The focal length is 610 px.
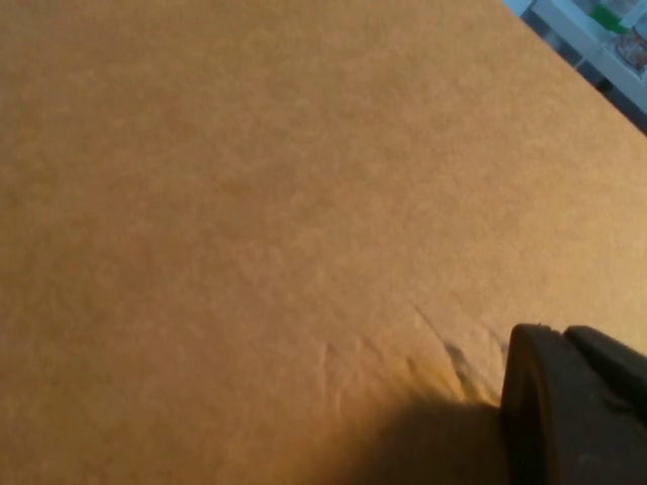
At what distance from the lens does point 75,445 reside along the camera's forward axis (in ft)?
0.295

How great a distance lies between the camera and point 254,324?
0.111m

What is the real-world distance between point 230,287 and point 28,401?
3.8 cm

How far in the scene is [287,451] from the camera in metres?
0.101

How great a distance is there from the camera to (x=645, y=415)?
86mm

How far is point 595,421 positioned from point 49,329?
0.081 metres

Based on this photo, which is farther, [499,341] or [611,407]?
[499,341]

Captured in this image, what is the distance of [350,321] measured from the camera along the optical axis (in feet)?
0.389

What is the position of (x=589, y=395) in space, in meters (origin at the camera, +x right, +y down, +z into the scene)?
(0.040, 0.021, 0.090)

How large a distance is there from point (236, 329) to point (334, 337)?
0.019m

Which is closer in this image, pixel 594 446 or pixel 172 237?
pixel 594 446

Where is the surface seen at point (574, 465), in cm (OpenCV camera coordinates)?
(3.0, 2.5, 7.2)

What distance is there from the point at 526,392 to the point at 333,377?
0.108 ft

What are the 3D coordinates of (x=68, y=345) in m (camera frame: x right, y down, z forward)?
(-0.039, 0.015, 0.097)

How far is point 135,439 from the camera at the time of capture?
0.306 ft

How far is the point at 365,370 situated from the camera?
114mm

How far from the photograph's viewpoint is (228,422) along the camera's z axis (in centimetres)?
10.0

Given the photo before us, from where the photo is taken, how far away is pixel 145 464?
9.2 cm
